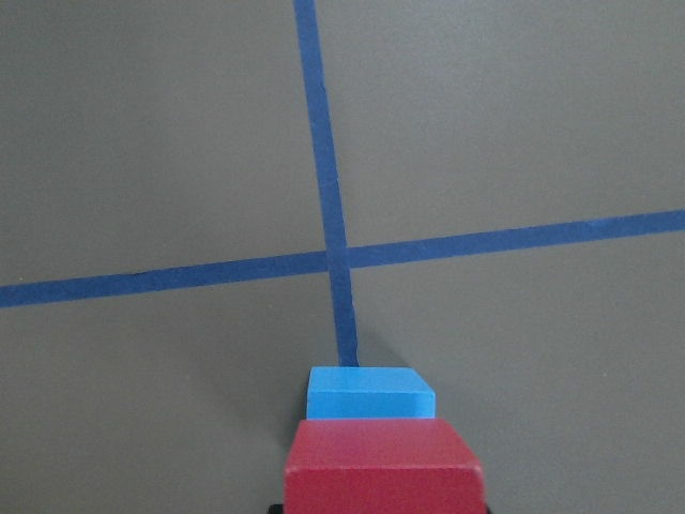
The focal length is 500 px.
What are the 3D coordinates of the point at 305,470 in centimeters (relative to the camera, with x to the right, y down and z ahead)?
(-1.0, 5.5, 12.9)

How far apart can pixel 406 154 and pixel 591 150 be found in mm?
90

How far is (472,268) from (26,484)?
23.3 cm

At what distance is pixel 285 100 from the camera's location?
0.780 feet

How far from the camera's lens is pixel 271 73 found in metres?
0.238

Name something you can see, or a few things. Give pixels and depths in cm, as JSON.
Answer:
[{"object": "blue block", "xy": [369, 393], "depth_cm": 18.3}, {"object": "red block", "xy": [383, 466], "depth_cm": 13.0}]

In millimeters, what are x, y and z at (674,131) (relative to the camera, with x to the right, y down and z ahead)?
(162, -62, 241)

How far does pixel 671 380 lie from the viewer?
23.8 centimetres

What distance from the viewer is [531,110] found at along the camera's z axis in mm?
240

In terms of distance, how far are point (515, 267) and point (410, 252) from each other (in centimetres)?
5.1

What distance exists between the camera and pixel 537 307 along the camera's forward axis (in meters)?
0.237

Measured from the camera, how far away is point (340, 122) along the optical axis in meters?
0.238

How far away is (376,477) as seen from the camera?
129 millimetres

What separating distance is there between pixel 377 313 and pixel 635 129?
0.154m

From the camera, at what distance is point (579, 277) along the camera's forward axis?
0.238 m
